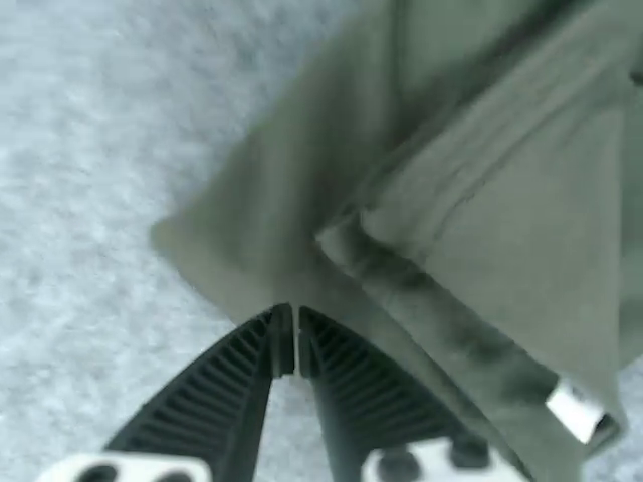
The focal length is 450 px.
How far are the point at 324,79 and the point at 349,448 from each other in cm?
11.2

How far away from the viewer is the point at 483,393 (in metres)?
0.149

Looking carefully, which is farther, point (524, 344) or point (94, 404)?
point (94, 404)

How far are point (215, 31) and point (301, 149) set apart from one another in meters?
0.051

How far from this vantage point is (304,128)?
14.7 cm

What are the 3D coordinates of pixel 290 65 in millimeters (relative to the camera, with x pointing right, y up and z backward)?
(-10, 60, -154)

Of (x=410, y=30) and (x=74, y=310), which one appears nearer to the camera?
(x=410, y=30)

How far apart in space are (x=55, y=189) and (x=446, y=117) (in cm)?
13.8

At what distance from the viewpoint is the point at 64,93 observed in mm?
160

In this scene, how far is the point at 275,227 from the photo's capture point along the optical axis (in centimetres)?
15.0

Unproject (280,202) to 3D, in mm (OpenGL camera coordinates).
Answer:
(-13, 13, -148)

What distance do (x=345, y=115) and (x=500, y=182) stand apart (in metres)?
0.052

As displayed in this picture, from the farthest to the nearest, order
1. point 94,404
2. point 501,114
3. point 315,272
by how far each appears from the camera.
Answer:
point 94,404
point 315,272
point 501,114

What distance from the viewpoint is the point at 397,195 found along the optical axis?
13.9 cm

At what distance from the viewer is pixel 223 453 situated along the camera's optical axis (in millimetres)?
81

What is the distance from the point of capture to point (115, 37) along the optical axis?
0.156m

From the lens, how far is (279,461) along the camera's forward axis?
17.8 centimetres

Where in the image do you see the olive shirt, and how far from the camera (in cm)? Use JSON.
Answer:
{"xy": [483, 200], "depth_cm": 13.8}
